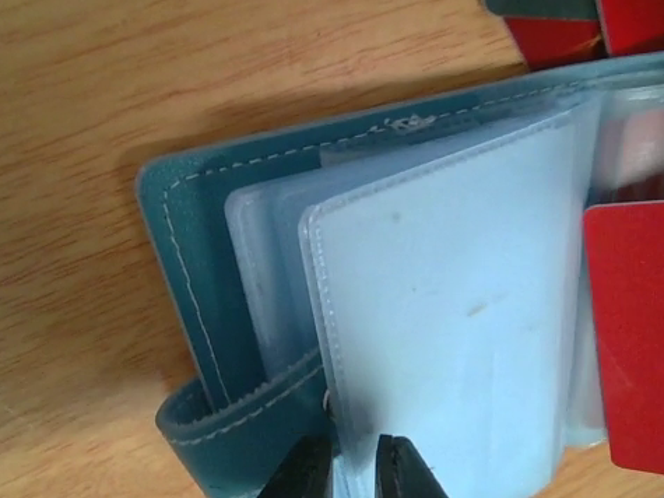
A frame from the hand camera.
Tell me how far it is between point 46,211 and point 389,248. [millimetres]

52 mm

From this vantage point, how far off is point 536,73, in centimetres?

9.7 cm

